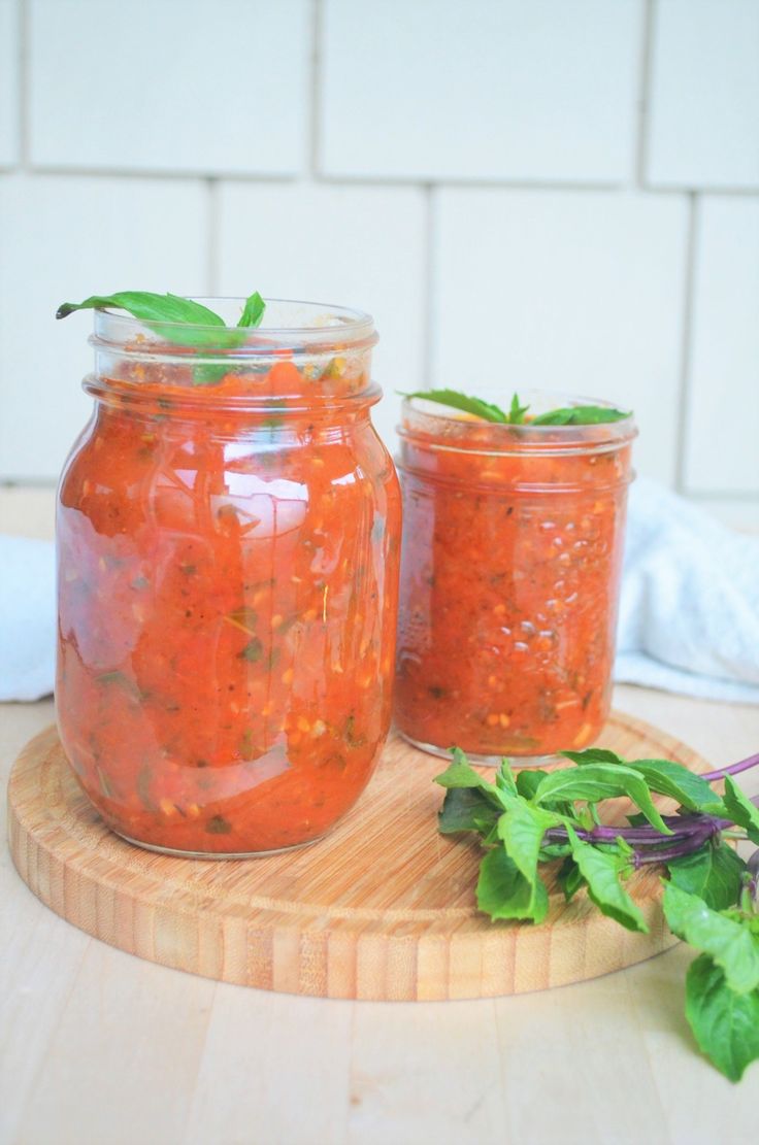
From this vantage point, how far off is the round bamboo cutting board seen at <324, 890>? Measure in cm. Reply in plain English.

The round bamboo cutting board seen at <324, 890> has a depth from the camera of 62.7 cm.

